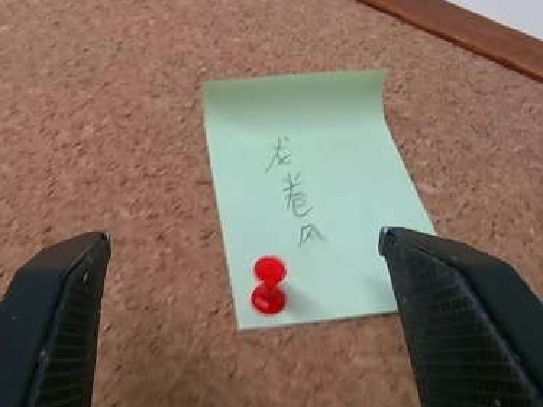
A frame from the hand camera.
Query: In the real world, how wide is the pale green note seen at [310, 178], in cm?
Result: 5.1 cm
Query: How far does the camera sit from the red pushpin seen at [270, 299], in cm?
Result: 12.6 cm
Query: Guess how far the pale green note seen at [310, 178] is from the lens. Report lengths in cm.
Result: 15.1 cm
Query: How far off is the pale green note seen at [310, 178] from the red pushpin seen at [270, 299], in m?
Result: 0.039 m
